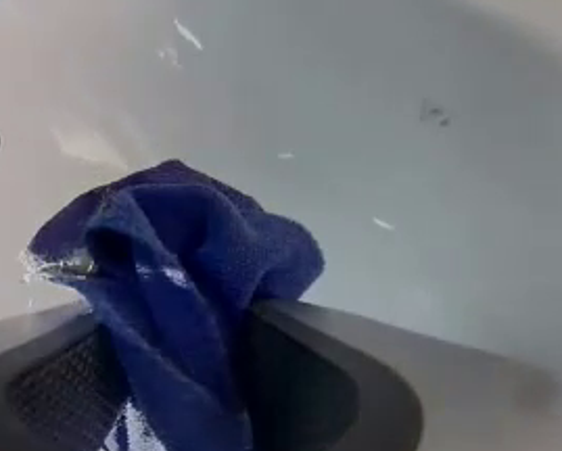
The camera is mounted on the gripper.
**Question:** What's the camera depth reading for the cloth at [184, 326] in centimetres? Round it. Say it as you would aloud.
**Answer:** Nine centimetres

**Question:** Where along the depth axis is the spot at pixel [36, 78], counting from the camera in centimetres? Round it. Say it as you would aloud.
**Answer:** Forty-four centimetres

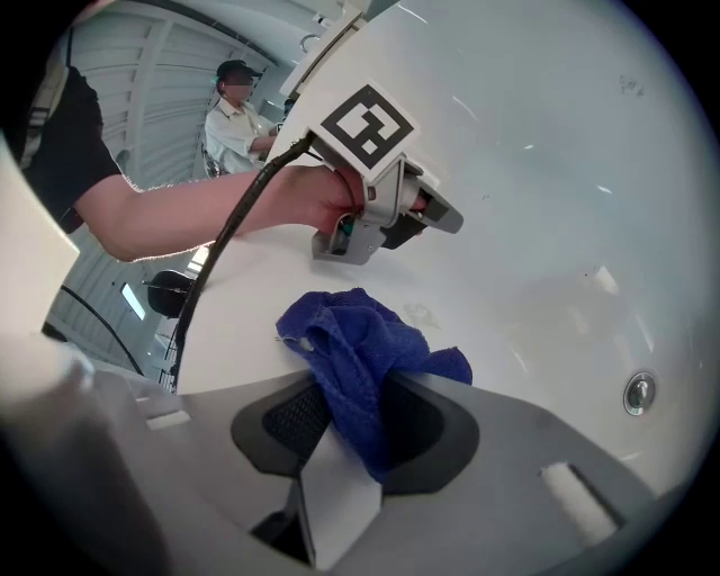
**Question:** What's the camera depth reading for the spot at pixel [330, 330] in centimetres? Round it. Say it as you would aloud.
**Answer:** Ten centimetres

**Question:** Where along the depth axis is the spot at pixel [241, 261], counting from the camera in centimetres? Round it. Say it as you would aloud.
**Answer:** Sixteen centimetres

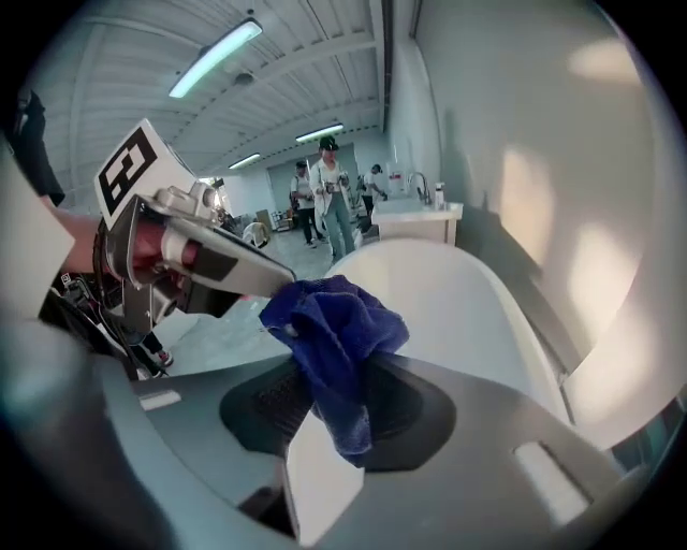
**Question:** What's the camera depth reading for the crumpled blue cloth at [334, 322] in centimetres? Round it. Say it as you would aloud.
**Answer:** Ten centimetres

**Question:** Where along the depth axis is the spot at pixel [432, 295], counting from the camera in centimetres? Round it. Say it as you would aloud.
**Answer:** Seventy centimetres

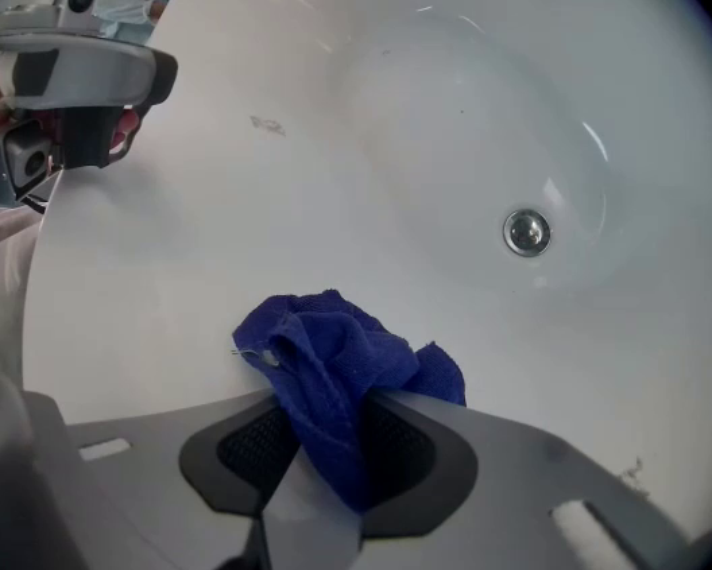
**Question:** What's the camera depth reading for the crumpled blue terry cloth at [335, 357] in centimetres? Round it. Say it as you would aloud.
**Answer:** Ten centimetres

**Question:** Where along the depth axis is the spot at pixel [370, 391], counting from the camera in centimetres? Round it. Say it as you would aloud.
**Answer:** Nine centimetres

